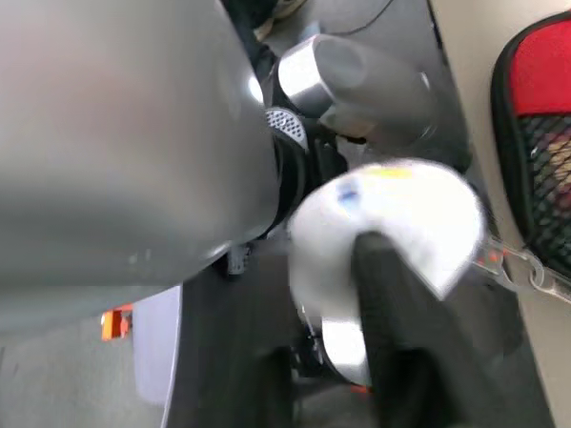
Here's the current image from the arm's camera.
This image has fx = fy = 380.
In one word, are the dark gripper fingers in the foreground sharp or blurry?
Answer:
Blurry
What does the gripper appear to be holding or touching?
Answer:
A rounded white object
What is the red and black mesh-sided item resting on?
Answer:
The red and black mesh-sided item is on a beige surface.
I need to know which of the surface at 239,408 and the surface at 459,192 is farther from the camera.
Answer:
surface at 459,192
